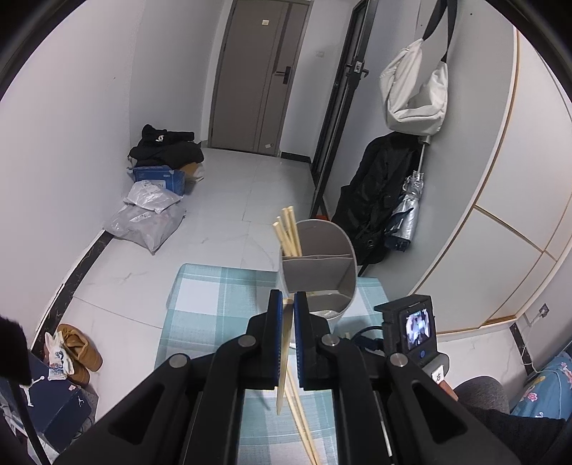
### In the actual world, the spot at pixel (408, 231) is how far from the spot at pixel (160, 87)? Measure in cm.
approximately 166.4 cm

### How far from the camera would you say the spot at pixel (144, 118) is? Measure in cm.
approximately 101.6 cm

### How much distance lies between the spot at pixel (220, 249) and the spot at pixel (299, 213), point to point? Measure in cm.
approximately 65.9 cm

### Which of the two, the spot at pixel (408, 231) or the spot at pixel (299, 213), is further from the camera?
the spot at pixel (299, 213)

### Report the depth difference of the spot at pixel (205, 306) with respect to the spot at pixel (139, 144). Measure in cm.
approximately -64.0 cm

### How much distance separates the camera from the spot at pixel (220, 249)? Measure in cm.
approximately 108.6 cm

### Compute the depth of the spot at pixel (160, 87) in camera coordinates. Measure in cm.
approximately 104.1 cm

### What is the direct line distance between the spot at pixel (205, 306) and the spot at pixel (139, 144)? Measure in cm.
approximately 119.2 cm

